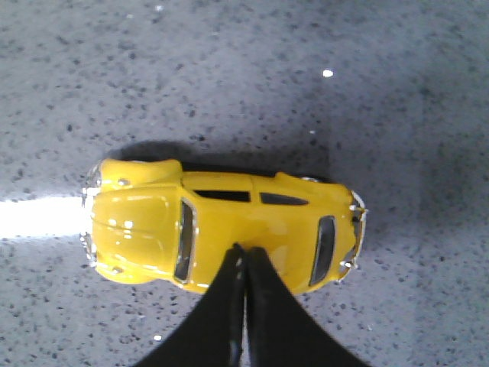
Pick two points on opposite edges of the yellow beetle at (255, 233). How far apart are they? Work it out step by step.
Real span: about 10.0 cm
Edge pixels: (86, 214), (360, 246)
Span in pixels = sqrt((360 - 86)^2 + (246 - 214)^2) = 276 px
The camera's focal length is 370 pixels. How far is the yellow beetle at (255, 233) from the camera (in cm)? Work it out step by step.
Depth = focal length * real span / span in pixels = 370 * 10.0 / 276 = 13.4 cm
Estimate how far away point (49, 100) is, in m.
0.15
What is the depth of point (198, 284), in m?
0.12
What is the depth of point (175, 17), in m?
0.15
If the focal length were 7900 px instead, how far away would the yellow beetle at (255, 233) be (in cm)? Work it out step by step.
Depth = focal length * real span / span in pixels = 7900 * 10.0 / 276 = 286.2 cm
